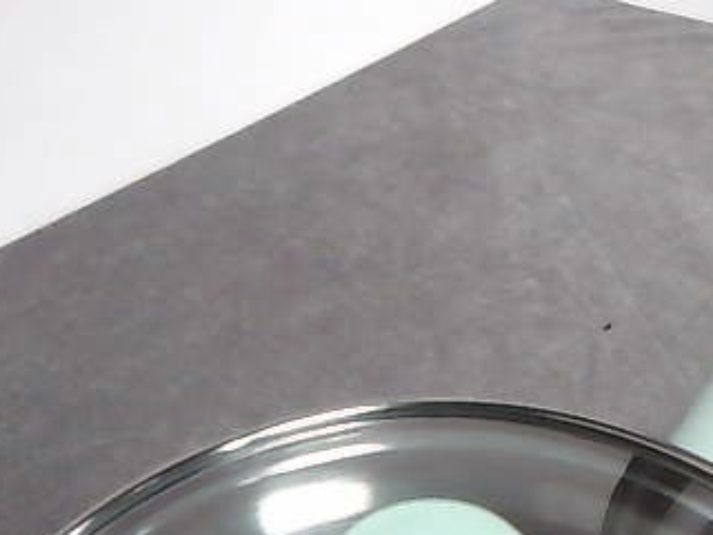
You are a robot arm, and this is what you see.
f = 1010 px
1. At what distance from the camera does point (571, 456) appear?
approx. 18.9cm
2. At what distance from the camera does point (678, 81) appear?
approx. 69.1cm
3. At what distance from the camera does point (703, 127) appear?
approx. 63.0cm
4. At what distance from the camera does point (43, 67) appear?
approx. 54.6cm
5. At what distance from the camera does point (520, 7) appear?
approx. 82.6cm
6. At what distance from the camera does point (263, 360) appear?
approx. 45.8cm
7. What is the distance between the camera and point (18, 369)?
approx. 46.1cm
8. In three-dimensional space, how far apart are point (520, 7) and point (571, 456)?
approx. 68.7cm
